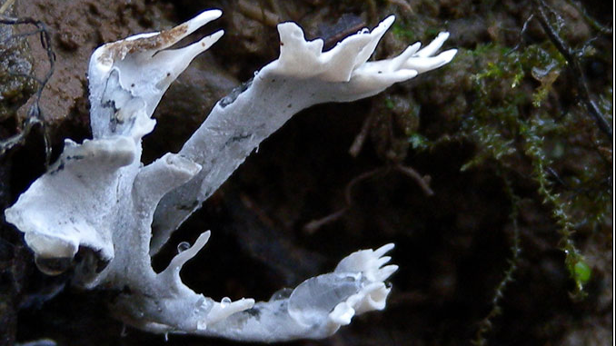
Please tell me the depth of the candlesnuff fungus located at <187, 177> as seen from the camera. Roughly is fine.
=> Around 9 cm.
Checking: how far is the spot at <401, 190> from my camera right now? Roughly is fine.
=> The camera is 13 cm from the spot at <401, 190>.
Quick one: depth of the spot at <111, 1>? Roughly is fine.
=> Maybe 11 cm.
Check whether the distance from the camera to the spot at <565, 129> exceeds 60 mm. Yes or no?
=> yes
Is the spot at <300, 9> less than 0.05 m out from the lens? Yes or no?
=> no
